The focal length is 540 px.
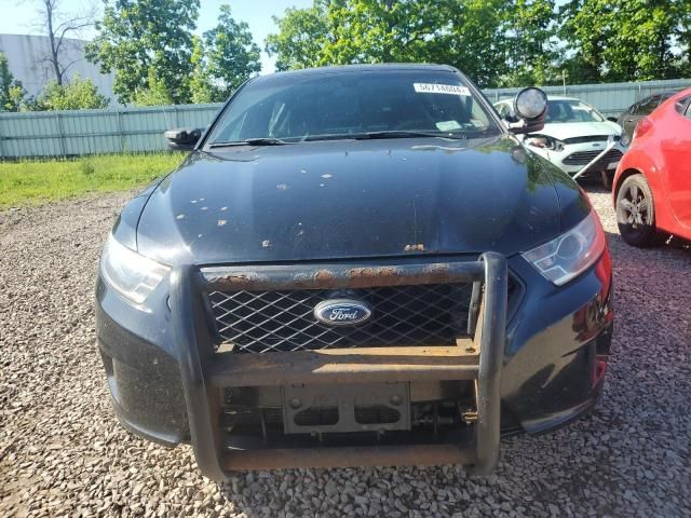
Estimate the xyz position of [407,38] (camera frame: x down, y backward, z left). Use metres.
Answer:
(-9.81, -23.97, -2.76)

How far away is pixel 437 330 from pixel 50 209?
28.6 feet

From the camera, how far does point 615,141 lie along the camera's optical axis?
26.1ft

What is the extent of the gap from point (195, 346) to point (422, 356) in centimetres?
60

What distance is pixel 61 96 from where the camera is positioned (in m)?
33.0

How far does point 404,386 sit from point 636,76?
28541 millimetres

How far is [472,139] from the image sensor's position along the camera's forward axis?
8.18 ft

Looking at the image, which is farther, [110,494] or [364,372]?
[110,494]

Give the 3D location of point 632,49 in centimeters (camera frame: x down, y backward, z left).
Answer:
(-951, -2442, -1298)

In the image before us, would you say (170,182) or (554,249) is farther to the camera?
(170,182)

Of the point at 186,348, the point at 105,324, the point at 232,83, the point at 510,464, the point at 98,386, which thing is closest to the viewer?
the point at 186,348

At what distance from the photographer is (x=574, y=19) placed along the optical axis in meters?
25.5

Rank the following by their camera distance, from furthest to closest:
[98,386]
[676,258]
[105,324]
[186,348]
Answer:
1. [676,258]
2. [98,386]
3. [105,324]
4. [186,348]

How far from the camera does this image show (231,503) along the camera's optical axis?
1.89 metres

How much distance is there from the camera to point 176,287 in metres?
1.43

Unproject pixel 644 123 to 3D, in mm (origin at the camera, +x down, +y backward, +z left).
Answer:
(-1213, -4828, -2673)

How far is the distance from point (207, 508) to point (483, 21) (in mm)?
26537

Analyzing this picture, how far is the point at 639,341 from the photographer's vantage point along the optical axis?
9.74 feet

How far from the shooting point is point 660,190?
440cm

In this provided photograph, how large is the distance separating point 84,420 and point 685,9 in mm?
27657

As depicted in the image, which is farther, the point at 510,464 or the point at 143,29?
the point at 143,29

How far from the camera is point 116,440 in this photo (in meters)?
2.26

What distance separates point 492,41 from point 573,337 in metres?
26.8
